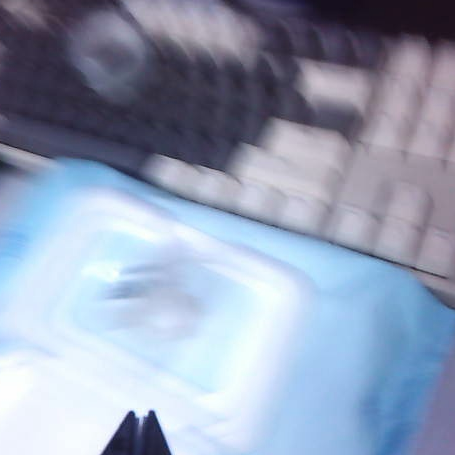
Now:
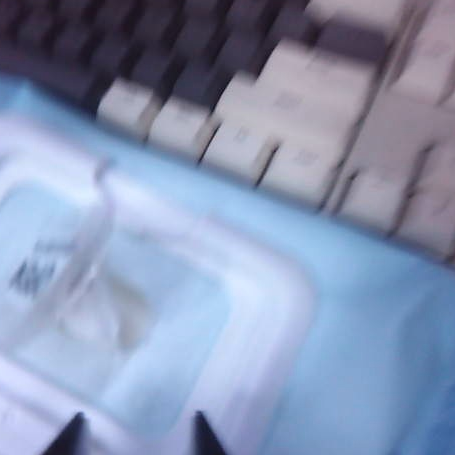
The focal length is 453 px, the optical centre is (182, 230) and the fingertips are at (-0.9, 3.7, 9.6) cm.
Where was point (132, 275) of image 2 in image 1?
[187, 290]
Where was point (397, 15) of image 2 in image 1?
[364, 97]
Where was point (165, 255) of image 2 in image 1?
[211, 272]
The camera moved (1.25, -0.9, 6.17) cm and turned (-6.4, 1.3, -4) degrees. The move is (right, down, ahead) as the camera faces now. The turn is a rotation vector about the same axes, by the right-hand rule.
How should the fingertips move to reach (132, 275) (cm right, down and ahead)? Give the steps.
Match in image 1: (187, 290)
Lens distortion: small
With the camera's turn undone = (187, 290) rotated by (6.4, -1.3, 4) degrees = (174, 239)
Disparity in x = 174 − 132 = 42 px
Pixels from centre = 174 − 182 = -8 px
Depth = (focal length × move right − pixels from centre × move ahead) ÷ disparity = (453 × 1.25 − (-8) × 6.17) ÷ 42 = (566.25 − (-49.36)) ÷ 42 = 615.61 ÷ 42 = 14.7 cm
Right of the camera = (x − centre x) × depth ÷ focal length = (132 − 182) × 14.7 ÷ 453 = -1.6 cm
Down from the camera = (y − centre y) × depth ÷ focal length = (275 − 230) × 14.7 ÷ 453 = 1.5 cm
From the fingertips = (right, down, depth) − fingertips = (-1.6, 1.5, 14.7) − (-0.9, 3.7, 9.6) = (-0.7, -2.2, 5.1) cm
Would the fingertips close on that exact spot? no
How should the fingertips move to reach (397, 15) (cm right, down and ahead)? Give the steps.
Match in image 1: (364, 97)
Lens distortion: small
With the camera's turn undone = (364, 97) rotated by (6.4, -1.3, 4) degrees = (370, 55)
Disparity in y = 55 − 15 = 40 px
Pixels from centre = 55 − 230 = -175 px
Depth = (focal length × move down − pixels from centre × move ahead) ÷ disparity = (453 × (-0.9) − (-175) × 6.17) ÷ 40 = (-407.7 − (-1079.75)) ÷ 40 = 672.05 ÷ 40 = 16.8 cm
Right of the camera = (x − centre x) × depth ÷ focal length = (397 − 182) × 16.8 ÷ 453 = 8.0 cm
Down from the camera = (y − centre y) × depth ÷ focal length = (15 − 230) × 16.8 ÷ 453 = -8.0 cm
From the fingertips = (right, down, depth) − fingertips = (8.0, -8.0, 16.8) − (-0.9, 3.7, 9.6) = (8.9, -11.7, 7.2) cm
Would the fingertips close on that exact spot? no
